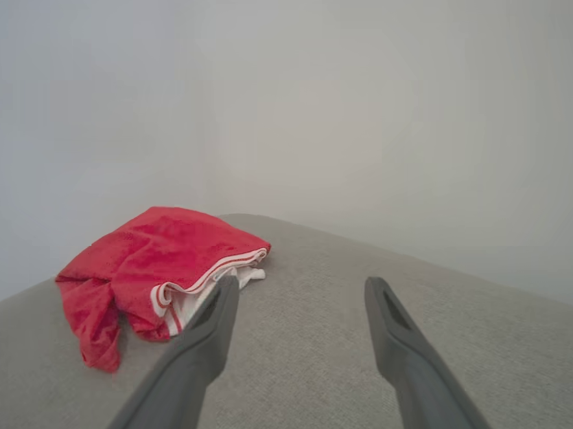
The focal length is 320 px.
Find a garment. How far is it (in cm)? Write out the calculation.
Location: (144, 274)
Edge pixels: (71, 327), (234, 228)
Span in the image = √((234 - 71)² + (327 - 228)²) = 191 px
Real span ≈ 20.2 cm
Distance from the camera = focal length · real span / span in the image = 320 · 20.2 / 191 = 33.8 cm
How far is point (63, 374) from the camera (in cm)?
29.1
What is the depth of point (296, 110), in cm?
68.5
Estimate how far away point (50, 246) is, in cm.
80.8
